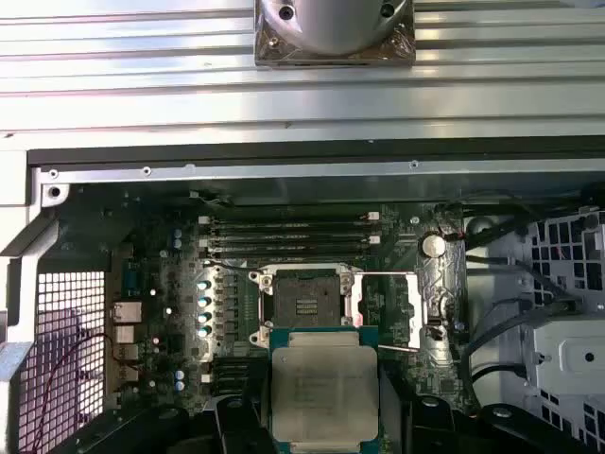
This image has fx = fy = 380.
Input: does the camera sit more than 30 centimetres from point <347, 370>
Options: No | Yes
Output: No
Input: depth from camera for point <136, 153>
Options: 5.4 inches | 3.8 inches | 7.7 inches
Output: 7.7 inches
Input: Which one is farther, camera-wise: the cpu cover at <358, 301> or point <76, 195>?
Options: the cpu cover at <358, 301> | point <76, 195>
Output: the cpu cover at <358, 301>
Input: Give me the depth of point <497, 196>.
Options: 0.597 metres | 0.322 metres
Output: 0.322 metres
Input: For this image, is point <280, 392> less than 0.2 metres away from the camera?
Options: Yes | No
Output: Yes
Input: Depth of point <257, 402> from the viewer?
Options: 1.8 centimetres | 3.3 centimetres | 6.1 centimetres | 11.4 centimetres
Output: 11.4 centimetres
